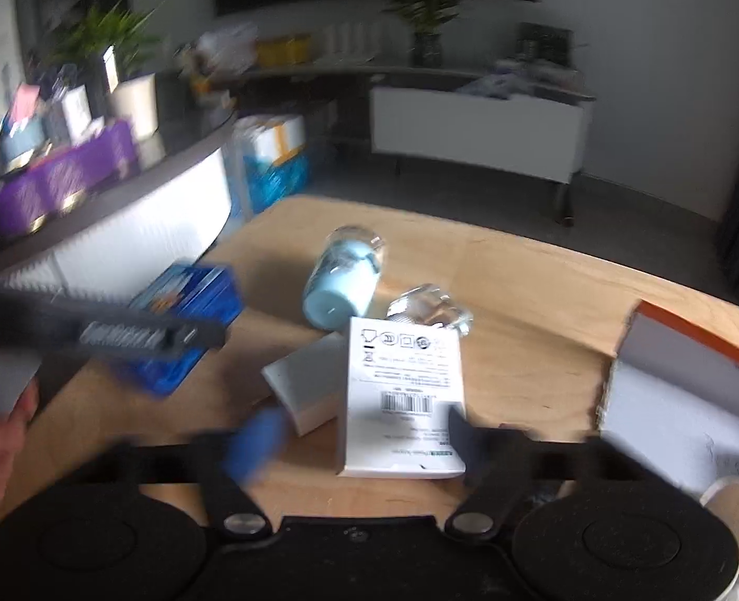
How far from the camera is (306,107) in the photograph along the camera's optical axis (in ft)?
4.42

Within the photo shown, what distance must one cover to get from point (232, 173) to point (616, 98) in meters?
1.30

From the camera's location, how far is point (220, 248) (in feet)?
1.17

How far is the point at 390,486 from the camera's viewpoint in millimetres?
177

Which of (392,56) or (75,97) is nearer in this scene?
(75,97)

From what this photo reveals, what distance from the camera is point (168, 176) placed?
449 millimetres

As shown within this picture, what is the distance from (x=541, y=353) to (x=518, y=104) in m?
0.89

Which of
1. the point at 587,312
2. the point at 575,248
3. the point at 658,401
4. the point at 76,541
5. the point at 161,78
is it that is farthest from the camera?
the point at 575,248

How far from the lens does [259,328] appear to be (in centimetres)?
26.9

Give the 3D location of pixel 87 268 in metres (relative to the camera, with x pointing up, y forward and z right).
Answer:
(0.050, 0.441, -0.394)

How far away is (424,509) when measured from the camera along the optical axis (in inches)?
6.57

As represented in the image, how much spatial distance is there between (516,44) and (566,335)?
4.338ft

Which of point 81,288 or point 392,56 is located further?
point 392,56

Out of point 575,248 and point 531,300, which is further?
point 575,248

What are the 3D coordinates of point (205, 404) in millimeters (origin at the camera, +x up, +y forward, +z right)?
(-63, 218, -100)

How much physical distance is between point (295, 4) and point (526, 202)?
1.23 m

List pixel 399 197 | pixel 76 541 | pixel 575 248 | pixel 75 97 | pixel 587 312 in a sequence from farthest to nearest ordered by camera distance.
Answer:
pixel 399 197, pixel 575 248, pixel 75 97, pixel 587 312, pixel 76 541

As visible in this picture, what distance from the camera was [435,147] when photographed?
106.9 cm

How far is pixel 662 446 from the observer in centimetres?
17.4

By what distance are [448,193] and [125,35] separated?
3.584 ft

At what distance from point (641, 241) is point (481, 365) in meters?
1.21

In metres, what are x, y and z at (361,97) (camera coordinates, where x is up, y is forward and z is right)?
(0.835, 1.454, -0.030)

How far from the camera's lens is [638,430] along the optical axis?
18.5cm
